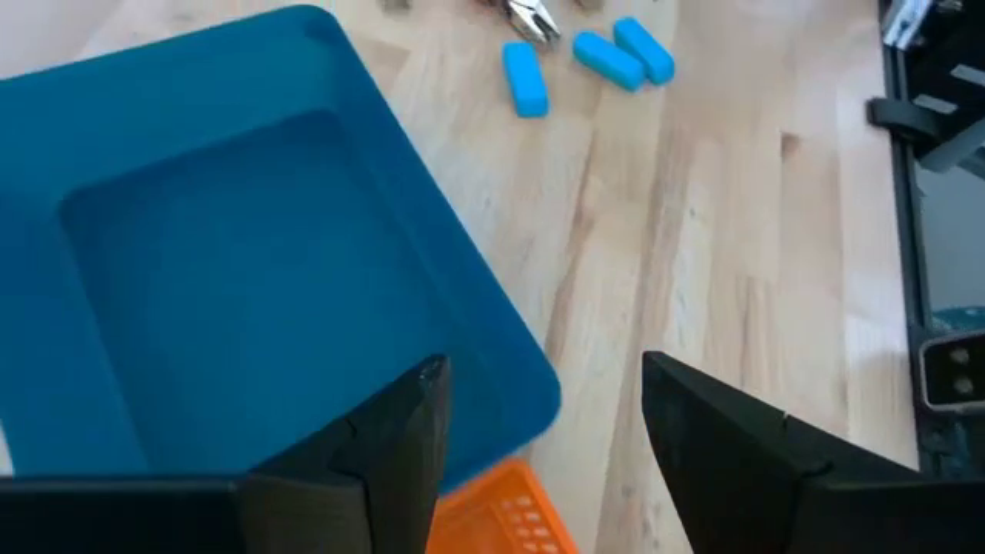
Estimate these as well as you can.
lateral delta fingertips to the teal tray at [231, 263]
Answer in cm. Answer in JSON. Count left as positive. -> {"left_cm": 15.7}
